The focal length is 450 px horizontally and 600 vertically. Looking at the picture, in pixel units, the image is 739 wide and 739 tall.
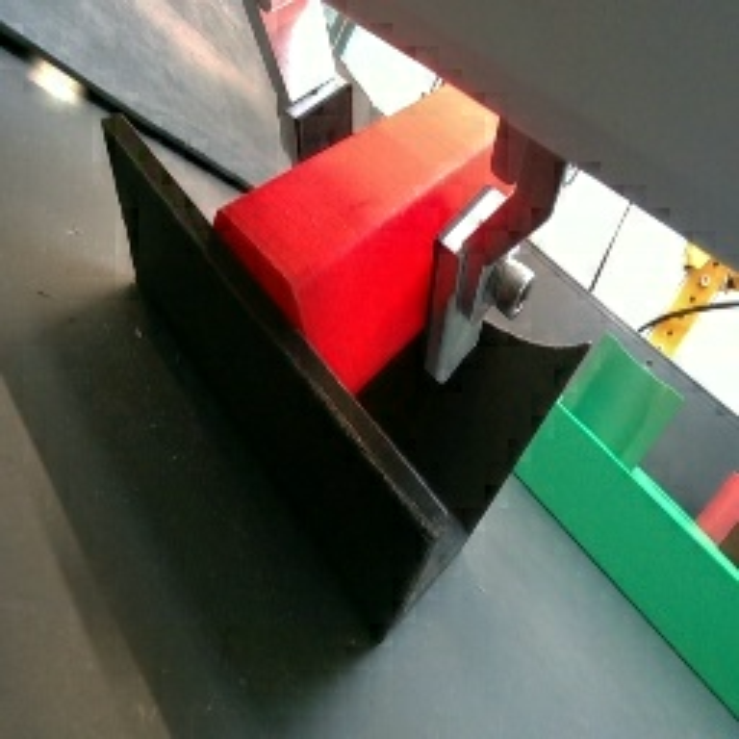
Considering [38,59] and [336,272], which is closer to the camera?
[336,272]

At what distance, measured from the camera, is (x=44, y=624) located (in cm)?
6.5

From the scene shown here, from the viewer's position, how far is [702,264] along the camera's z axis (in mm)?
548

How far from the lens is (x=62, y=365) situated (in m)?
0.103

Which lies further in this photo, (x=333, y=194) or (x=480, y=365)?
(x=480, y=365)

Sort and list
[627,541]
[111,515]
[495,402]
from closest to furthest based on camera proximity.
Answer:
[111,515]
[495,402]
[627,541]

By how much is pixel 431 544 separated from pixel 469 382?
0.330 ft

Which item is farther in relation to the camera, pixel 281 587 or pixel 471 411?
pixel 471 411

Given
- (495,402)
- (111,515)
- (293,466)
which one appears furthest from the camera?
(495,402)

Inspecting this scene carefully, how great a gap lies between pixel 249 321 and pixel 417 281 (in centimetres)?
4.5

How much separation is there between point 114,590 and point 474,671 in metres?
0.096

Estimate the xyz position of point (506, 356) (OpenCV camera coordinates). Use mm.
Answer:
(54, -4, 166)

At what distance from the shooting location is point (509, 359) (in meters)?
0.166

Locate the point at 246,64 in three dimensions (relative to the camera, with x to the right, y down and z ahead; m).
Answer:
(-0.104, -0.209, 0.409)

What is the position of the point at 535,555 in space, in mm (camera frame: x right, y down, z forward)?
(90, 72, 232)

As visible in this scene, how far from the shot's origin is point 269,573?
0.101 metres

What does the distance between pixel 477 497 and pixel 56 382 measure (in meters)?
0.136

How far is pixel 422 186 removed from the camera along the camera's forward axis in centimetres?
10.9

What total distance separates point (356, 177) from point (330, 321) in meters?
0.029

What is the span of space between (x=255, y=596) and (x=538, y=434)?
272mm

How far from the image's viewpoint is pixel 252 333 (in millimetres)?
97

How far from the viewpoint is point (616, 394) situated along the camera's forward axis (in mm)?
332

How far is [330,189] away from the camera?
0.105 meters
